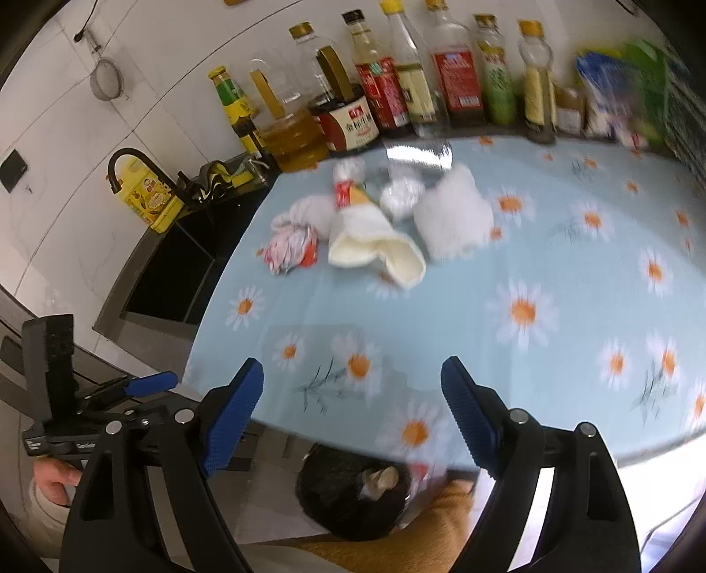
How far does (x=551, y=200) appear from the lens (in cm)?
23.4

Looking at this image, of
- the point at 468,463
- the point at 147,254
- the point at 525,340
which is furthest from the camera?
the point at 147,254

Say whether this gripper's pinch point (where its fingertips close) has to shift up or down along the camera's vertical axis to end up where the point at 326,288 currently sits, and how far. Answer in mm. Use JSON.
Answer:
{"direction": "up", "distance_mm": 41}

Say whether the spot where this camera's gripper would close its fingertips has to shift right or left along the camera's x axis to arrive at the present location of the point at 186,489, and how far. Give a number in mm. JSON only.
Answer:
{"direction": "left", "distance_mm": 41}

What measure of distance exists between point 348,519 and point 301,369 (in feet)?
1.546

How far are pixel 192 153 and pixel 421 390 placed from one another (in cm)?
78.5

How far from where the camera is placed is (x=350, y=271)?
286 millimetres

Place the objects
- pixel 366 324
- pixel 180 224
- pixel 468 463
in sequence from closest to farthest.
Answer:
pixel 468 463 < pixel 366 324 < pixel 180 224

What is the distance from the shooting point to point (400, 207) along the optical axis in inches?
10.75

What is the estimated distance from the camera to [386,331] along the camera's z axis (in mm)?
233

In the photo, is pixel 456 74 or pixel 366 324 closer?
pixel 366 324

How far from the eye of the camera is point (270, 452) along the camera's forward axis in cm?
103.6

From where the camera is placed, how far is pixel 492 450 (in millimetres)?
64

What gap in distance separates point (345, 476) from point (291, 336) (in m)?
0.485

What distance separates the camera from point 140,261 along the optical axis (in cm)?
58.3

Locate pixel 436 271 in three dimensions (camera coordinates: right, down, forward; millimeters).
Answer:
(81, -20, 246)

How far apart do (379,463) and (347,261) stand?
1.780 feet

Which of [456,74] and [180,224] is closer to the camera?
[456,74]

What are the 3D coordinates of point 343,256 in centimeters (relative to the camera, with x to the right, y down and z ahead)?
(-0.4, -2.8, 21.0)

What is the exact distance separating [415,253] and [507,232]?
0.112 meters

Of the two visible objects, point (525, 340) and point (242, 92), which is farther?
point (242, 92)

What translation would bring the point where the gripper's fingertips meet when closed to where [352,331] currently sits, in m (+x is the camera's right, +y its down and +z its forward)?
(0.001, -0.001, 0.116)

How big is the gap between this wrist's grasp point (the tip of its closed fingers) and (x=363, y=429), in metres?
0.096

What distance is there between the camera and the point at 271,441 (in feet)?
3.479

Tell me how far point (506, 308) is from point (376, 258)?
0.119 meters

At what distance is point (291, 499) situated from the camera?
894 mm

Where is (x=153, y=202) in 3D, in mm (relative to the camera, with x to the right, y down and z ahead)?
(-546, -252, 578)
